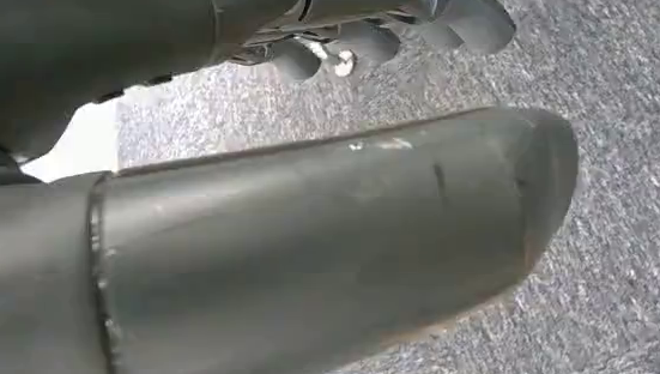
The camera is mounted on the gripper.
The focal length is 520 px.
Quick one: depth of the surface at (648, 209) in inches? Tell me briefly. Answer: 21 inches or so.
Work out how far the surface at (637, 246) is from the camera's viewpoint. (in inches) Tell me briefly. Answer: Close to 21 inches.
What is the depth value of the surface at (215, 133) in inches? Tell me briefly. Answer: Roughly 49 inches.
